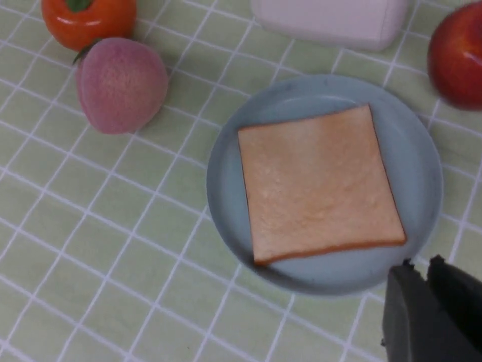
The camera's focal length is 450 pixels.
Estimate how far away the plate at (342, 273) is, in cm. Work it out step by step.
Actual span: about 18.7 cm
Edges: (235, 256), (412, 111)
Apparent span = sqrt((412 - 235)^2 + (256 - 111)^2) = 229 px
Depth = focal length * actual span / apparent span = 450 * 18.7 / 229 = 36.7 cm
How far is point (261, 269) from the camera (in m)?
0.352
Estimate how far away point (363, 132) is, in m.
0.364
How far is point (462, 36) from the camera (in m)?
0.337
